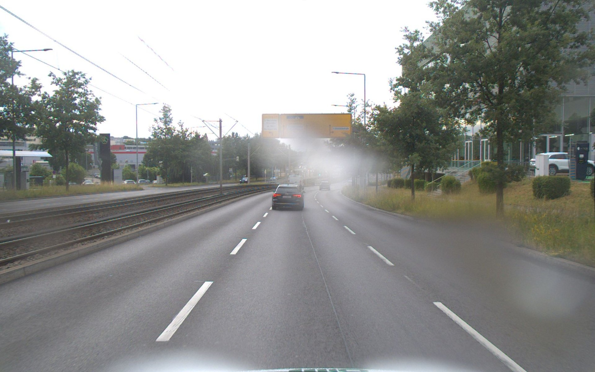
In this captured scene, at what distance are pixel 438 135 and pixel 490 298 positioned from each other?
22.0 metres

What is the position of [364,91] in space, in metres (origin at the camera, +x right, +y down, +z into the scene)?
(5.87, -8.21, 47.41)

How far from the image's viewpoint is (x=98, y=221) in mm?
19457

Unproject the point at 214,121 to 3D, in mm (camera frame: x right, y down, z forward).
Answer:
(-9358, -6244, 53100)

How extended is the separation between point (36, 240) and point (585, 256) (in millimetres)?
13129

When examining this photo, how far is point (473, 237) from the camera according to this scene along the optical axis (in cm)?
1454

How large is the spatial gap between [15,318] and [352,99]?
238 feet

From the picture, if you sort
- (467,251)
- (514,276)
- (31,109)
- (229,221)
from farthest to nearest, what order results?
1. (31,109)
2. (229,221)
3. (467,251)
4. (514,276)

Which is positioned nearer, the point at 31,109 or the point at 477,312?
the point at 477,312

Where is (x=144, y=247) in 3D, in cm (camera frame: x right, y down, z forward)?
(-365, 142, 1160)

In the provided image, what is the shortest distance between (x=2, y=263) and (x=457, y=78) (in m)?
12.8

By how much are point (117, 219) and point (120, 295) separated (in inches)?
609

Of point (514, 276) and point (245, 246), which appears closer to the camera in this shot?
point (514, 276)

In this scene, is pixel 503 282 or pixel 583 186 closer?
pixel 503 282

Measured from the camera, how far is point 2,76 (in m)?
36.3

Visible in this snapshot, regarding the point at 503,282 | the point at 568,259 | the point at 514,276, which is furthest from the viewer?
the point at 568,259

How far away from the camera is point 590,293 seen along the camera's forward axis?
728 centimetres

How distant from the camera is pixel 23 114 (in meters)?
36.4

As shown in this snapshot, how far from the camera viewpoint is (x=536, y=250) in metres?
10.9

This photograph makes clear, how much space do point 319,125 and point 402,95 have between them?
29346 millimetres

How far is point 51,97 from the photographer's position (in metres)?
47.1

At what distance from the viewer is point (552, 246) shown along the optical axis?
10842 mm

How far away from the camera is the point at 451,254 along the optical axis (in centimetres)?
1108
